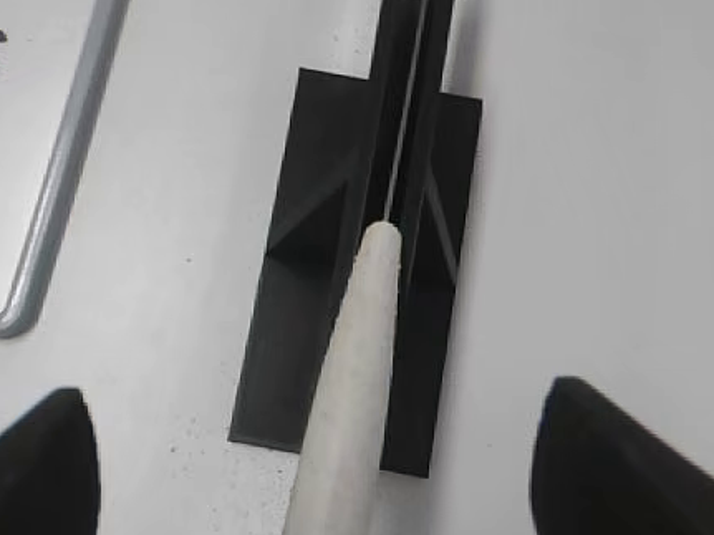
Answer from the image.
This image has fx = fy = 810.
tool tip to the handle at pixel (343, 456), distance please
(in millimetres)
58 millimeters.
